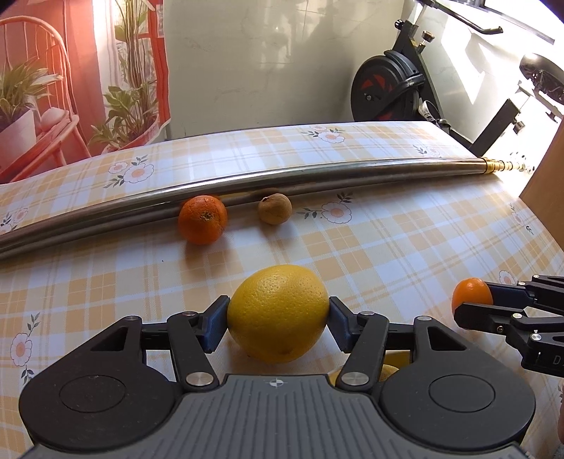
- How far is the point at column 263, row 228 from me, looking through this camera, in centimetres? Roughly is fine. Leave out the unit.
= 23
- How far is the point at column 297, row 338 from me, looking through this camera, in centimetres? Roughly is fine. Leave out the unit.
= 12
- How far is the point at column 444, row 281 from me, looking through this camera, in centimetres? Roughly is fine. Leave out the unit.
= 21
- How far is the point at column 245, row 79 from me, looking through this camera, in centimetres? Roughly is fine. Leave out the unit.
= 111
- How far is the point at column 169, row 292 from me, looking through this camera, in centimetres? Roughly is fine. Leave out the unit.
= 18
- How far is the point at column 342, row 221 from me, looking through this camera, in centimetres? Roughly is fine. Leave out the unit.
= 24
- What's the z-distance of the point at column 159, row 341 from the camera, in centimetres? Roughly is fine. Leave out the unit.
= 9
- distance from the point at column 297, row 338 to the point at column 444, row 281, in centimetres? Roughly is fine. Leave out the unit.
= 17
